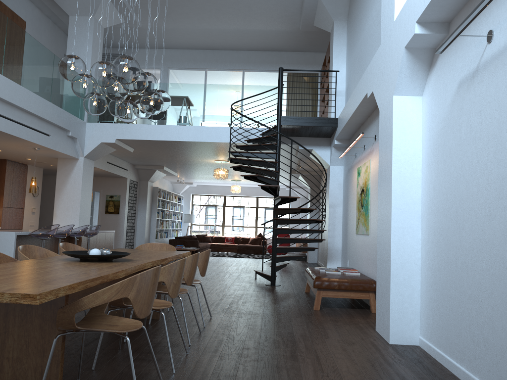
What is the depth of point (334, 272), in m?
6.782
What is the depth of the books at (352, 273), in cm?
675.9
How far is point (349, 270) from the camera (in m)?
7.068
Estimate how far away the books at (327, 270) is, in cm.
706.5
